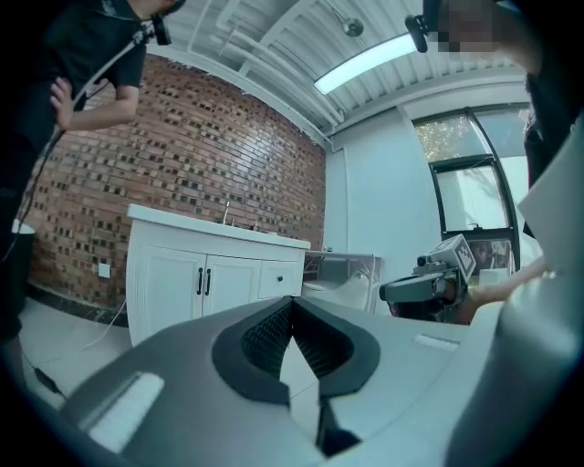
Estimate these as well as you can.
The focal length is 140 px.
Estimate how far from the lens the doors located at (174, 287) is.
~46 centimeters
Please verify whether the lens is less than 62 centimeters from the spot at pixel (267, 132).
no
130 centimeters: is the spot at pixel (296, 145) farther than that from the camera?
yes
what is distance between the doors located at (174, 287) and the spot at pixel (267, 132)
~168 centimeters
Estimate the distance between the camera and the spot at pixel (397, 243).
~122 centimeters
